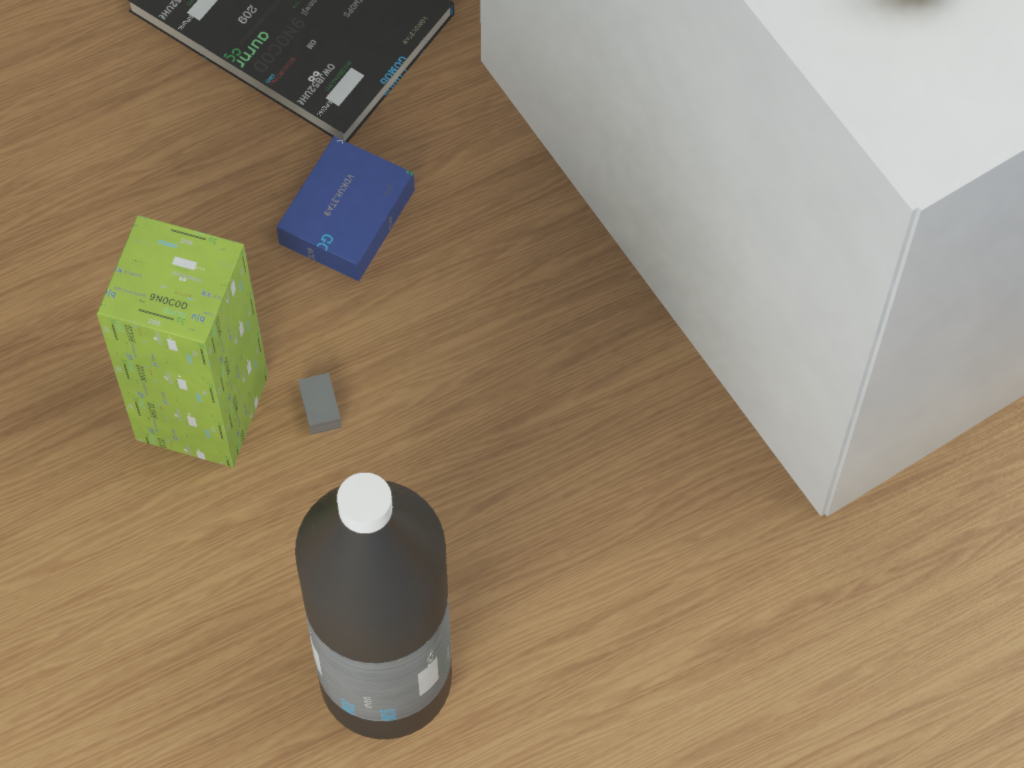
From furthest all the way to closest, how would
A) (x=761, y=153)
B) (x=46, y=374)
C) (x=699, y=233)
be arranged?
(x=46, y=374) → (x=699, y=233) → (x=761, y=153)

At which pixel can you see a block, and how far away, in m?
[319, 403], 1.807 m

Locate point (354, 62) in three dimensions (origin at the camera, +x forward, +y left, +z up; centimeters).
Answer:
(192.1, 11.5, 23.5)

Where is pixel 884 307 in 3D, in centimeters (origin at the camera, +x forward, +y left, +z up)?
(150.3, -21.3, 4.4)

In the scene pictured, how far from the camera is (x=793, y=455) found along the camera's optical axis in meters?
1.777

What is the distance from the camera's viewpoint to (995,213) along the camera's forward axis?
4.827 feet

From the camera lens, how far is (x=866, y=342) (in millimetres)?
1553

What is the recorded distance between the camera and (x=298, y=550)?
1.526m

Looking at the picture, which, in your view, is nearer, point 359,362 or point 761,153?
point 761,153

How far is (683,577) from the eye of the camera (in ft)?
5.816

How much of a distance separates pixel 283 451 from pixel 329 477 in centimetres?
3.8

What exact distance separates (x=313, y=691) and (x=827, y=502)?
368mm

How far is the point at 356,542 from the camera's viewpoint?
1478mm

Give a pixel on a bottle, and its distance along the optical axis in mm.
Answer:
(377, 605), 1507 mm

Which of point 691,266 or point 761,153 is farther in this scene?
point 691,266

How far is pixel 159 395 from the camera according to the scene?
5.659 feet

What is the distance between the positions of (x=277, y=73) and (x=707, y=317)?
377 millimetres

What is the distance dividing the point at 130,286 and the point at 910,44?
514 mm

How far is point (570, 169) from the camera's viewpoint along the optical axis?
188.7 centimetres
